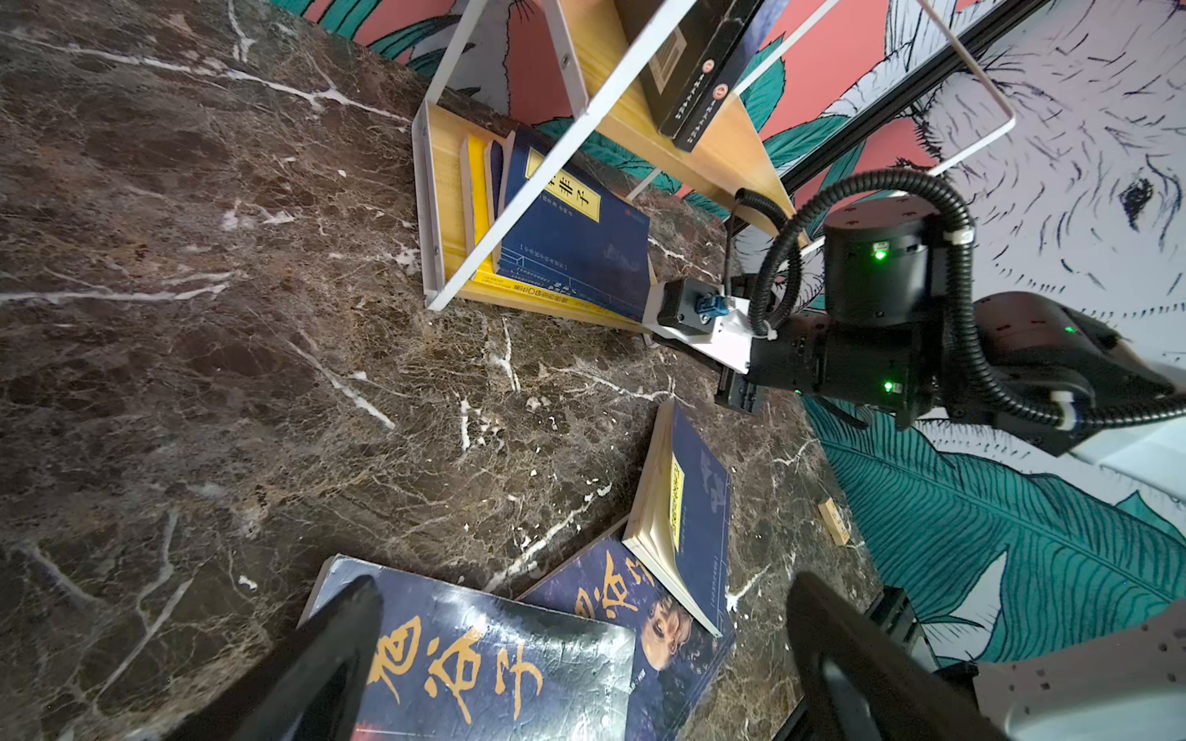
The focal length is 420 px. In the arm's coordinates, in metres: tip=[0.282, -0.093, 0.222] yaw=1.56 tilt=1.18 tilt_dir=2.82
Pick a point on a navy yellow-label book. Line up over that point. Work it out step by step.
Navy yellow-label book: pixel (578, 244)
Where the gripper would land: (347, 640)
Gap right in the image ≈ 0.101 m
Gap up in the image ≈ 0.300 m
Image right, in the arm's axes = (cos(yaw), sin(yaw)) = (cos(1.56), sin(1.56)) = (0.011, 1.000)
Image up, in the arm's axes = (-sin(yaw), cos(yaw)) = (-1.000, 0.011)
Move = gap right · image right + gap up · image up = 0.101 · (0.011, 1.000) + 0.300 · (-1.000, 0.011) = (-0.299, 0.104) m
New position = tip + move = (0.282, -0.093) + (-0.299, 0.104) = (-0.017, 0.011) m
Length of the move = √((-0.299)² + 0.104²) = 0.317 m
Already lined up (within 0.02 m)? 0.317 ≥ 0.02, so no
